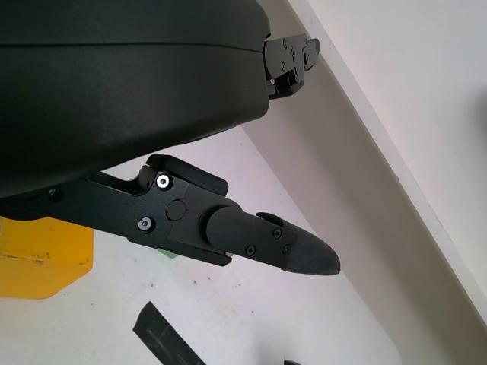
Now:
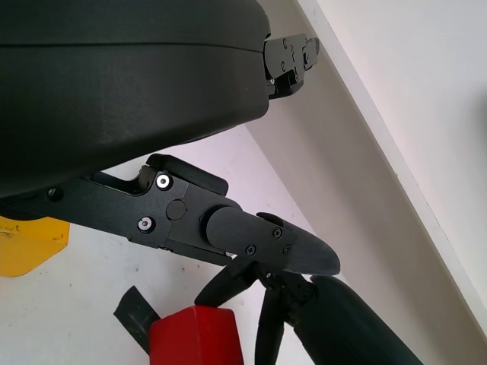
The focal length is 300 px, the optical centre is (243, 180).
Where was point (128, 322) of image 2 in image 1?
[147, 337]
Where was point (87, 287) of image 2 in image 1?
[106, 305]
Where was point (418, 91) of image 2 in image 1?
[414, 97]
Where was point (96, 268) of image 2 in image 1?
[114, 286]
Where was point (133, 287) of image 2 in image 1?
[149, 302]
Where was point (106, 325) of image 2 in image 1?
[126, 341]
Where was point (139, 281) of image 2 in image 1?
[155, 297]
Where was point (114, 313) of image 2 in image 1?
[133, 329]
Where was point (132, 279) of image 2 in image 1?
[148, 295]
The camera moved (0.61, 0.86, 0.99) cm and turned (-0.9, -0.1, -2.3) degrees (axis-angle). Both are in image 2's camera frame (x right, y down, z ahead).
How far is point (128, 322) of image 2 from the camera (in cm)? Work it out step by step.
In image 1: (147, 337)
Lens distortion: small
Without the rotation = (147, 337) rotated by (0.9, 0.1, 2.3) degrees = (142, 327)
Shift in x = 142 - 128 = 14 px
Pixels from centre = 142 - 243 = -101 px
Depth = (focal length * move right - pixels from centre * move ahead) / shift = (300 * 0.61 - (-101) * 0.99) / 14 = (183 - (-99.99)) / 14 = 282.99 / 14 = 20.2 cm
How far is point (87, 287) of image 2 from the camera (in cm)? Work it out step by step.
In image 1: (106, 305)
Lens distortion: small
Without the rotation = (106, 305) rotated by (0.9, 0.1, 2.3) degrees = (103, 294)
Shift in x = 103 - 87 = 16 px
Pixels from centre = 103 - 243 = -140 px
Depth = (focal length * move right - pixels from centre * move ahead) / shift = (300 * 0.61 - (-140) * 0.99) / 16 = (183 - (-138.6)) / 16 = 321.6 / 16 = 20.1 cm
